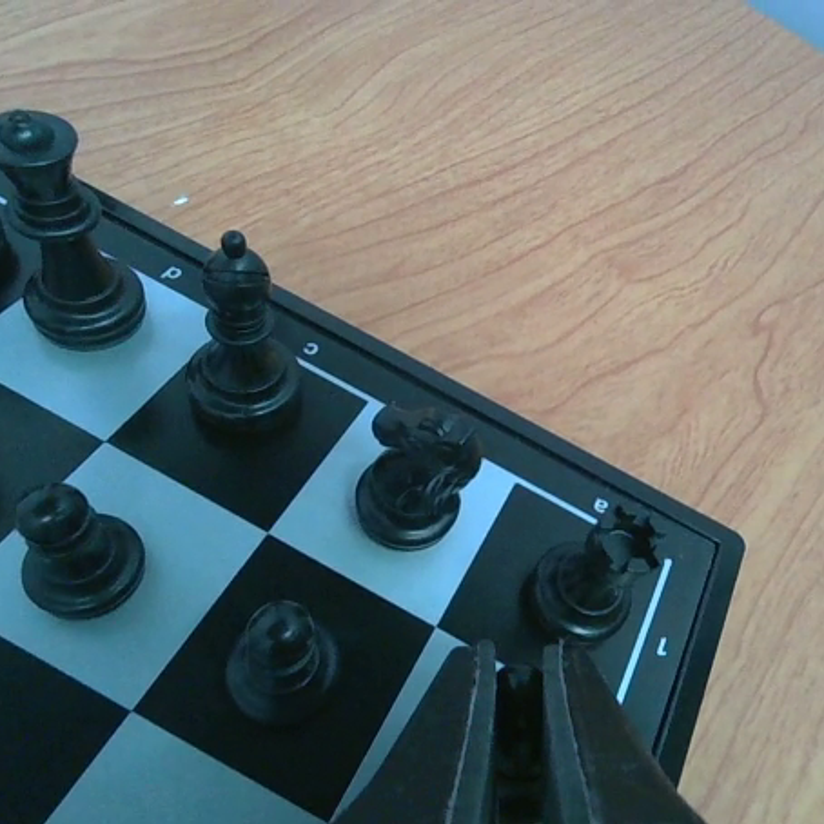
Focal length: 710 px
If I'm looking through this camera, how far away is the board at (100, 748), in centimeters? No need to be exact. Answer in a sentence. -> The camera is separated from the board at (100, 748) by 9 centimeters.
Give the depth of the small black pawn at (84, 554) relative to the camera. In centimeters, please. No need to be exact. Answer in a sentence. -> The depth of the small black pawn at (84, 554) is 9 centimeters.
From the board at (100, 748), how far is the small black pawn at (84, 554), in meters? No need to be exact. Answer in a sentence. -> Between the board at (100, 748) and the small black pawn at (84, 554), the distance is 0.03 meters.
